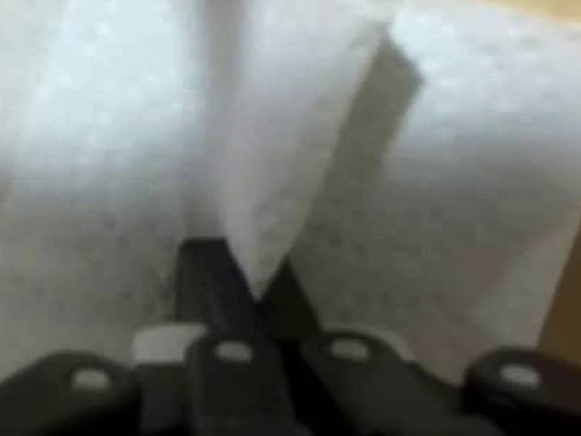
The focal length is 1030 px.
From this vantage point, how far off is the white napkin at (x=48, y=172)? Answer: 0.176 m
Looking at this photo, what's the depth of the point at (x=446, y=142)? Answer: 0.171 m
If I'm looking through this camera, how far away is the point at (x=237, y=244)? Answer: 0.171 m
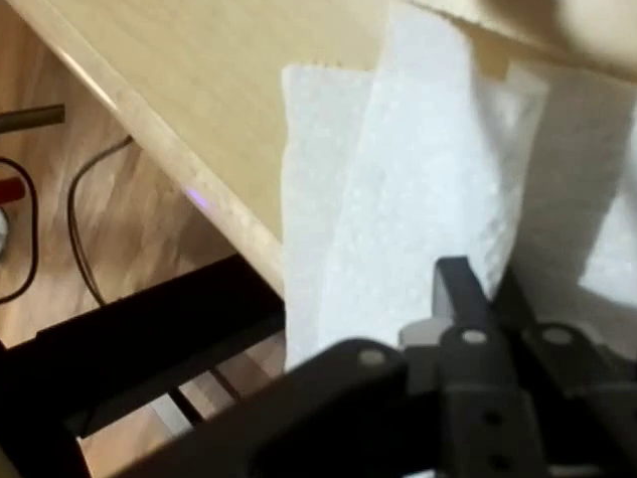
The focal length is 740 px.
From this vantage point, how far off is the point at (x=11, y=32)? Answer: 1.630 m
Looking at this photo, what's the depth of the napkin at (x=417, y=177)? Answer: 0.170 m
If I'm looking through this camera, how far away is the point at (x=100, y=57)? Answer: 0.246 m
